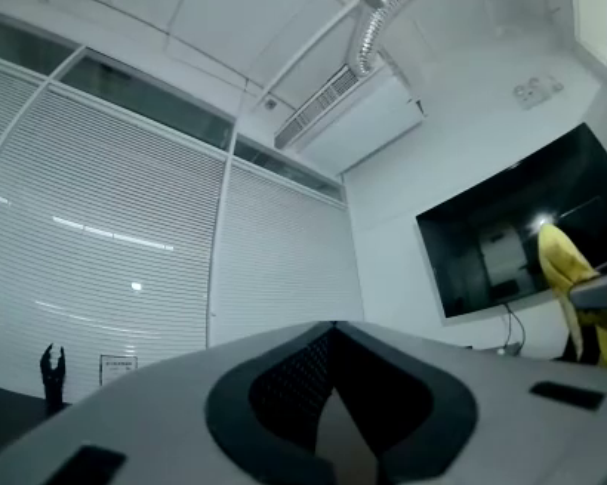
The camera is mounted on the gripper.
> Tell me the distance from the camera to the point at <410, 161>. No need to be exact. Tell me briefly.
Maybe 1.8 m.
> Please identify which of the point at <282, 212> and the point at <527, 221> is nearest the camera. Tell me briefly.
The point at <527, 221>, it seems.
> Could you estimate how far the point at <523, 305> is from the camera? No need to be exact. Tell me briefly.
0.9 m from the camera.
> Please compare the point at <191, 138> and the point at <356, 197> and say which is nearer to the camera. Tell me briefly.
the point at <191, 138>
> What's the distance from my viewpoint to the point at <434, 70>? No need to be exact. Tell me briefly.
1.6 m from the camera.
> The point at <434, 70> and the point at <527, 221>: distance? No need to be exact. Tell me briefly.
Best guess: 1.8 m.
